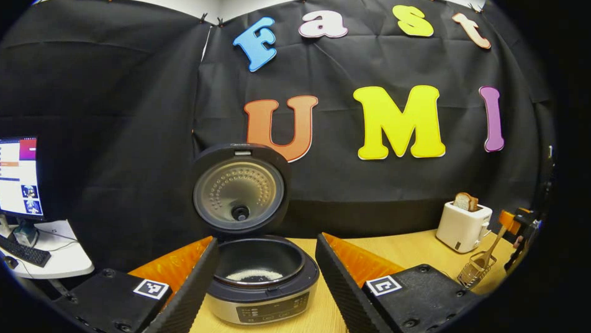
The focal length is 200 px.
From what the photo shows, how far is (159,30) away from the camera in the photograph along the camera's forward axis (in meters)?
0.559

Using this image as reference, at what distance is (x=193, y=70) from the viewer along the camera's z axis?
0.805 meters

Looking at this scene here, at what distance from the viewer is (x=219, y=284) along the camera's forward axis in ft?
0.817

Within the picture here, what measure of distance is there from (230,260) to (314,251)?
310 mm

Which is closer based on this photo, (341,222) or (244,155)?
(244,155)

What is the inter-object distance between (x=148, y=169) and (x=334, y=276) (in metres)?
0.862

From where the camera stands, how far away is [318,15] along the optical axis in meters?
0.650

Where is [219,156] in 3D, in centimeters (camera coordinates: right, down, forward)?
(-12.9, -1.9, 31.5)

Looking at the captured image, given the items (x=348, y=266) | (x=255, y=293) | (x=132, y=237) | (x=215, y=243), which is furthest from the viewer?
(x=132, y=237)

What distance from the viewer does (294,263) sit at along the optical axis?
1.183ft

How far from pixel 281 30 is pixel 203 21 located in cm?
54.4

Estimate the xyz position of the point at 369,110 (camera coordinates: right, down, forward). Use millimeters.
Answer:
(262, -213, 627)

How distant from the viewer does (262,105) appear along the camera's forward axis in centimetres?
78.1

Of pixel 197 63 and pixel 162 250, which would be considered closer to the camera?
pixel 162 250

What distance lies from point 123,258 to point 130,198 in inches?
13.94

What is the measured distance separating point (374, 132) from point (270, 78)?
1.653 feet

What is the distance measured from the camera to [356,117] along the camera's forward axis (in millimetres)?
652

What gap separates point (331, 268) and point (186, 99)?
0.985 meters

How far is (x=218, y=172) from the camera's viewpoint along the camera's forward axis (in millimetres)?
337

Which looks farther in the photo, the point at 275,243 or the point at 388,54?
the point at 388,54

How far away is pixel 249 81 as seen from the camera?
2.650 ft

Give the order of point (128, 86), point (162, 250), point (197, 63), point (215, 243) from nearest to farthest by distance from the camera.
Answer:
point (215, 243) → point (128, 86) → point (162, 250) → point (197, 63)

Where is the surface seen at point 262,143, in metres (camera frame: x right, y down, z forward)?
(-0.129, -0.102, 0.768)
